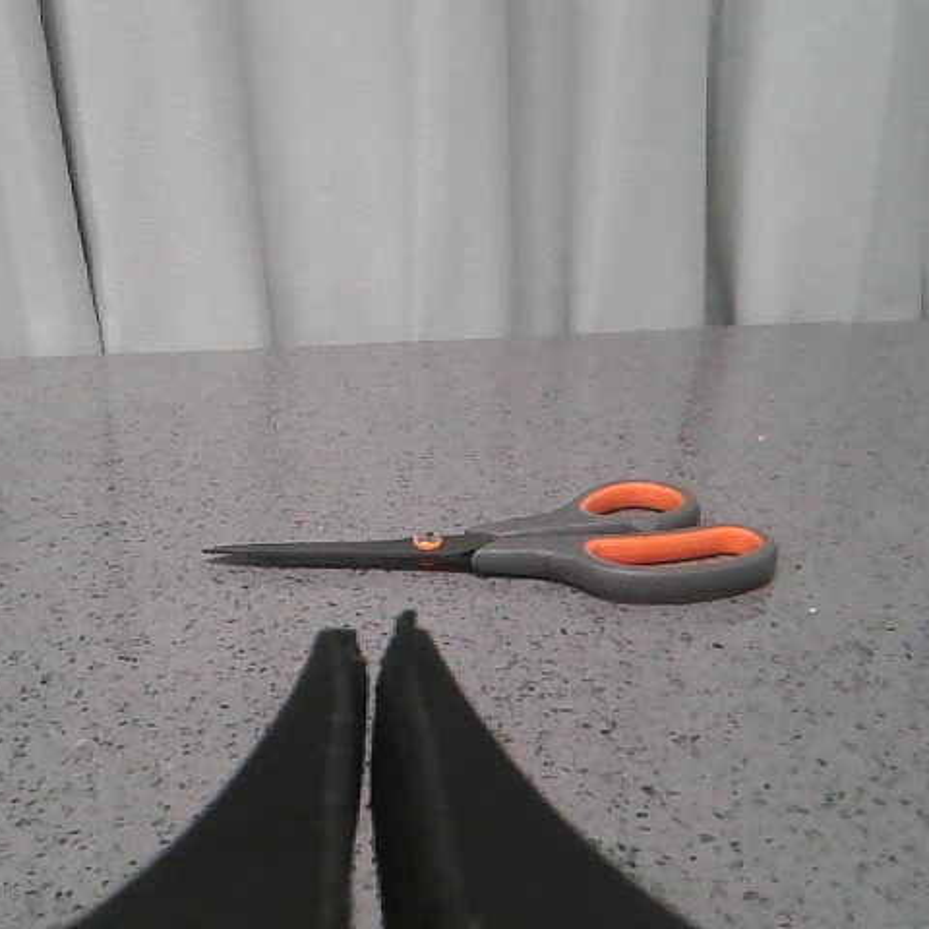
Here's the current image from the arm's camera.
How far left/right must the TCP travel to sit in line with the scissors?

About 9.3 centimetres to the right, I think.

Looking down the gripper's axis, how far ahead of the tips is the scissors?

Roughly 20.1 centimetres.

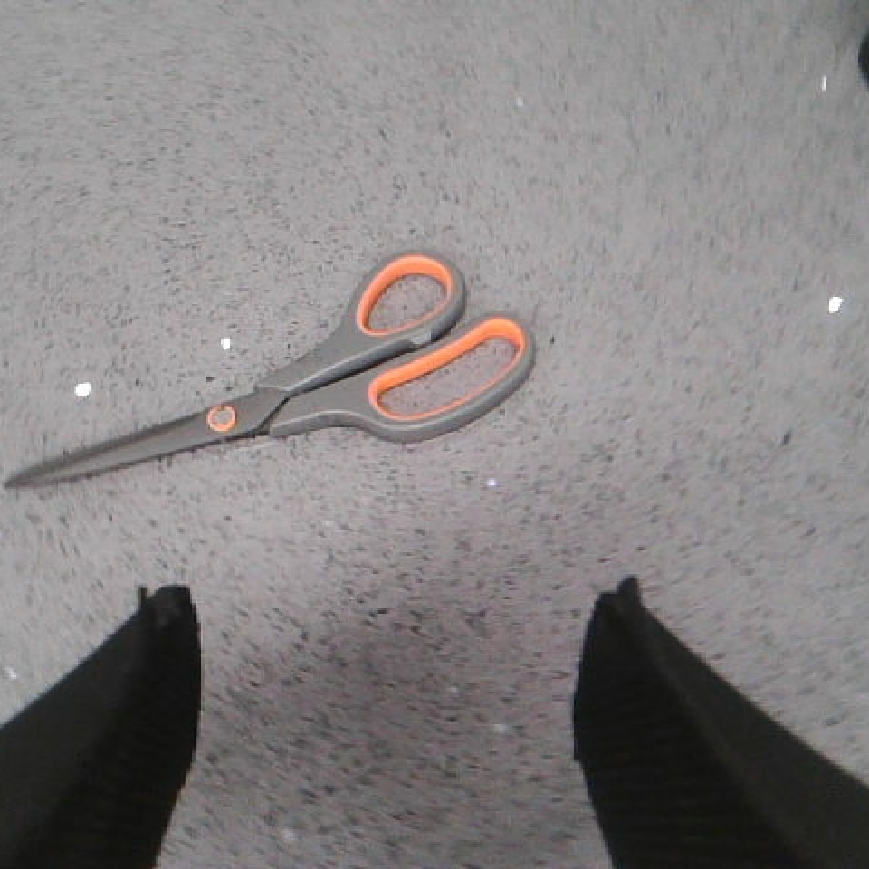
How far left/right must the TCP travel to sit in line with the scissors?

About 1.9 centimetres to the left, I think.

Looking down the gripper's axis, how far ahead of the tips is the scissors?

Roughly 21.4 centimetres.

